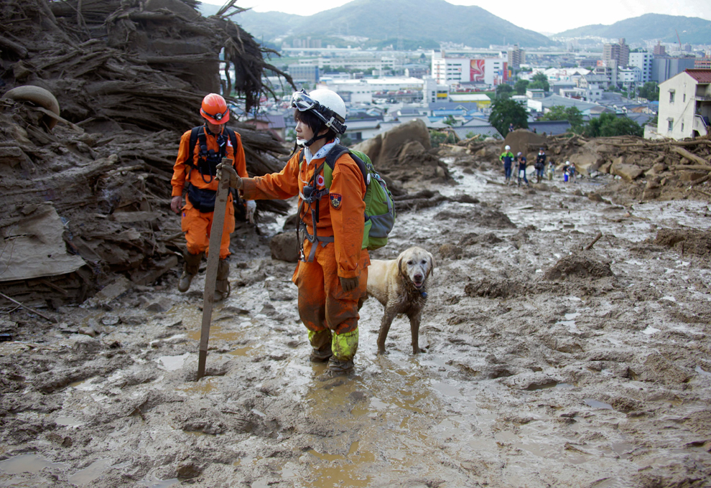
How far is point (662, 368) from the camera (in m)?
3.805
